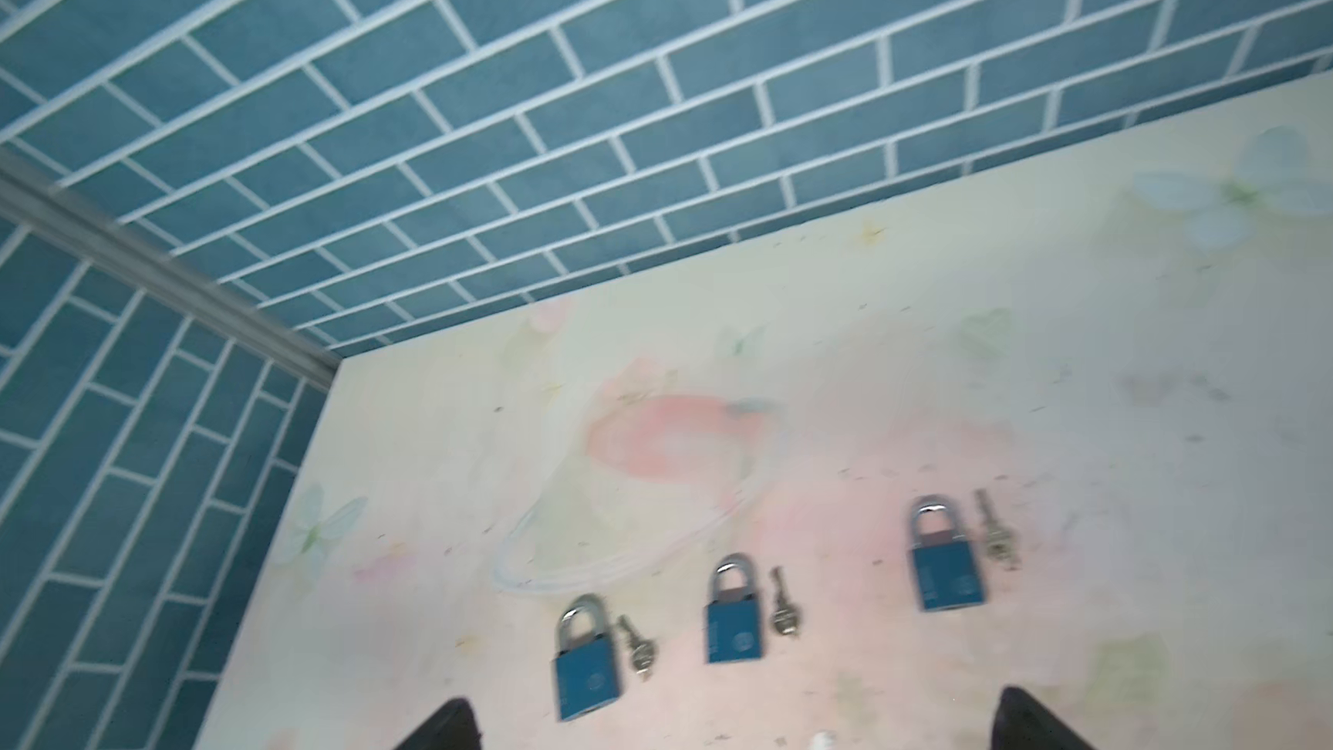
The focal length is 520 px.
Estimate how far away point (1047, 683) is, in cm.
28.7
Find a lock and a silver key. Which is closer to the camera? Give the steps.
Lock: at (948, 582), depth ≈ 31.2 cm
Silver key: at (645, 649), depth ≈ 37.0 cm
Compare the depths: 31.2 < 37.0
Answer: lock
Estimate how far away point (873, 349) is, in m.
0.415
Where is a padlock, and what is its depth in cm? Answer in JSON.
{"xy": [588, 687], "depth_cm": 36.0}
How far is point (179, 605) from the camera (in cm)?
51.9
